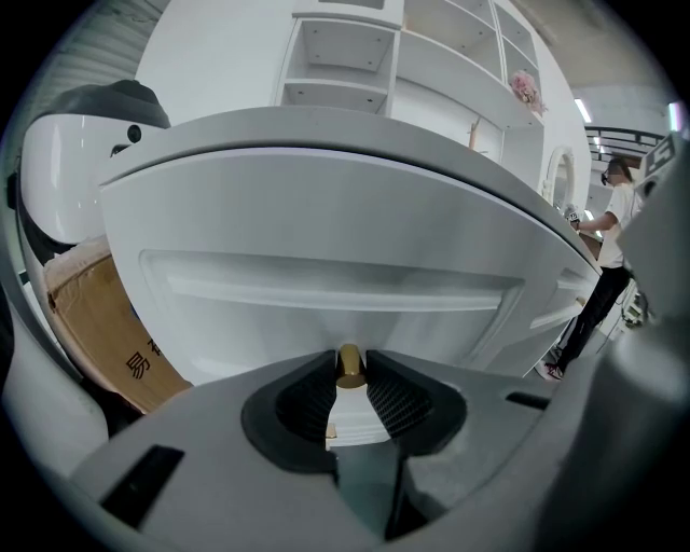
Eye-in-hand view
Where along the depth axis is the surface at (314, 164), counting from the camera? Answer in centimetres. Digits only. 6.3
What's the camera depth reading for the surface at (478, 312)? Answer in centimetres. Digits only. 11.4
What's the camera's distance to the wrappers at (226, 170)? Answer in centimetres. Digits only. No wrappers in this image
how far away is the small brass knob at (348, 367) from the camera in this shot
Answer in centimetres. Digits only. 9.6
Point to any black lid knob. Not in the image
